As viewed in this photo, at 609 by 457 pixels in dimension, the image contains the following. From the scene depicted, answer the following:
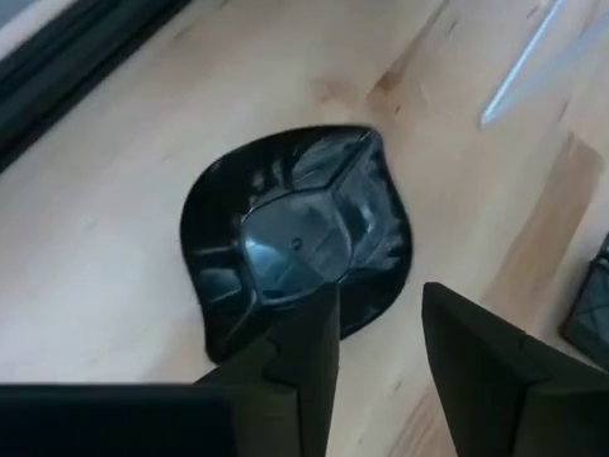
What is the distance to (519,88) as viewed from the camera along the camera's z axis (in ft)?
0.735

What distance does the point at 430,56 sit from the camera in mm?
220

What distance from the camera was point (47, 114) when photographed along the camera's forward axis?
182mm

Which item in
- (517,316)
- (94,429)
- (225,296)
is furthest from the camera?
(517,316)

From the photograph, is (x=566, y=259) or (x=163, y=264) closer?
(x=163, y=264)

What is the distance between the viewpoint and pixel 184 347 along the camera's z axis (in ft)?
0.568

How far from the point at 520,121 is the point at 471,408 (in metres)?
0.196

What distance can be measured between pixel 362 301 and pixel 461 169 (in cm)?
9.2

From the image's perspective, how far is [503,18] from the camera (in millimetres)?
234

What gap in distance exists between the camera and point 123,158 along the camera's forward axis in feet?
0.615

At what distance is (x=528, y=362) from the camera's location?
0.200ft

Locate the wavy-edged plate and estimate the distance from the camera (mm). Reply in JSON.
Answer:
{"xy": [296, 241], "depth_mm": 170}

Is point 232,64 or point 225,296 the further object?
point 232,64

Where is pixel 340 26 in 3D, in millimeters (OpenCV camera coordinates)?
(20, -107, 217)

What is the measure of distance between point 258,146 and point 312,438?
123 millimetres

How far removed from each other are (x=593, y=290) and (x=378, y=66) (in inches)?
6.29

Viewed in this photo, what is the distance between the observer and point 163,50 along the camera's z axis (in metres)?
0.201

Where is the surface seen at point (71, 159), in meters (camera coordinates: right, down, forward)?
(-0.098, -0.029, 0.185)
